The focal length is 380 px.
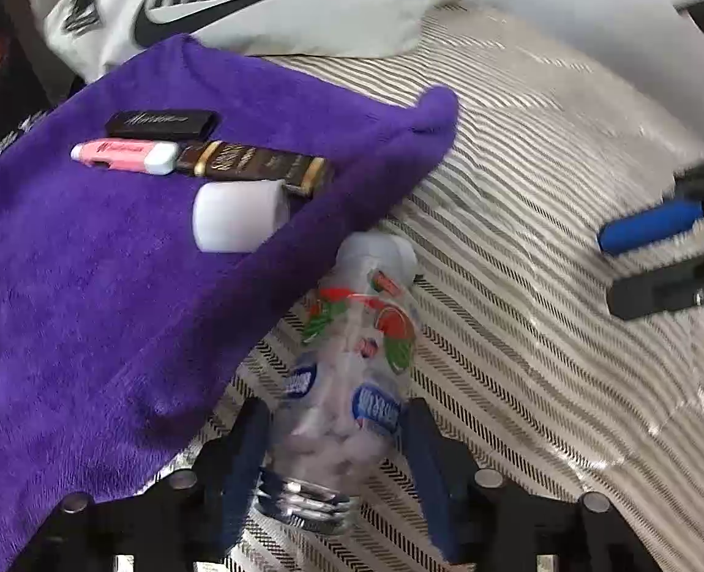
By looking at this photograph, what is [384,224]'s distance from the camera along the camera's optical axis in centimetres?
16.6

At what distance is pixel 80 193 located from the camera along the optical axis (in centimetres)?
17.2

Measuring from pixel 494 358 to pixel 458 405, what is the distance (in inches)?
0.97

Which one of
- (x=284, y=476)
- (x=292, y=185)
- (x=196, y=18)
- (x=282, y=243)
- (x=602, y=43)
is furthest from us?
(x=602, y=43)

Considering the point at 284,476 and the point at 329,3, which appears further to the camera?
the point at 329,3

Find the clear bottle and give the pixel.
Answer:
(345, 383)

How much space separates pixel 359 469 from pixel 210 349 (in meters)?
0.056

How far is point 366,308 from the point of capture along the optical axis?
0.106 meters

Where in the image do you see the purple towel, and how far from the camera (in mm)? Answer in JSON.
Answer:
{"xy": [82, 279], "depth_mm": 144}

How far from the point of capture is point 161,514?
0.191 ft

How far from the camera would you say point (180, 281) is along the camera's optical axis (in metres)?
0.145

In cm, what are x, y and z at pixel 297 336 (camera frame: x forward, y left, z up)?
(14.0, 2.0, -1.9)

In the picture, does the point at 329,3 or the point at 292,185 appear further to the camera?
the point at 329,3

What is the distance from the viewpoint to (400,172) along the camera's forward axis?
142 mm

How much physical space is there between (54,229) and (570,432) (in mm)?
270

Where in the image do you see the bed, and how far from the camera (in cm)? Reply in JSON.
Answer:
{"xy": [554, 364], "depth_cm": 13.5}

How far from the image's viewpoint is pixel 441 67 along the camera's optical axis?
247 mm

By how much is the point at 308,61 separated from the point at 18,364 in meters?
0.269

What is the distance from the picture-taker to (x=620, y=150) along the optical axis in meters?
0.216

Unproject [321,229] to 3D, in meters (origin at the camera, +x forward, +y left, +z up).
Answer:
(0.123, 0.010, 0.019)
